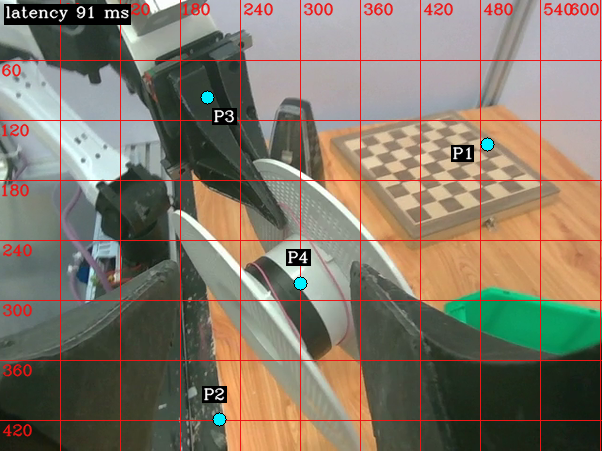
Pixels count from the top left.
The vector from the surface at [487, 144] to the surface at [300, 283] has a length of 26 inches.
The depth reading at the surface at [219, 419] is 18 inches.
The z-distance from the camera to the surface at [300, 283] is 10 inches.
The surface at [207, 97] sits 10 inches from the camera.
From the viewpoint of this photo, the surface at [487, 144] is 31 inches away.
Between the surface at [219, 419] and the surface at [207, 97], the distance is 14 inches.
